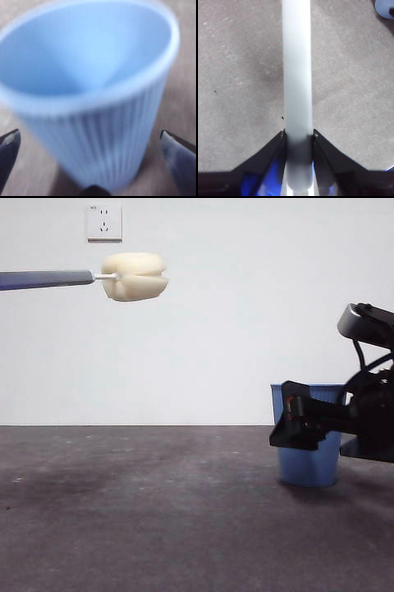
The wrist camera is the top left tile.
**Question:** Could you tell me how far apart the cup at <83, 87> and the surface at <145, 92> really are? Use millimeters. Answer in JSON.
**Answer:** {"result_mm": 82}

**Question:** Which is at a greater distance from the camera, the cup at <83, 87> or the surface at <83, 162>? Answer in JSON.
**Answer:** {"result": "cup at <83, 87>"}

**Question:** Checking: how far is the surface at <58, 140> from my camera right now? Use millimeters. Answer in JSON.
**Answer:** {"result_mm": 80}

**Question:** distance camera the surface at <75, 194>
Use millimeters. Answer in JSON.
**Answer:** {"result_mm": 147}

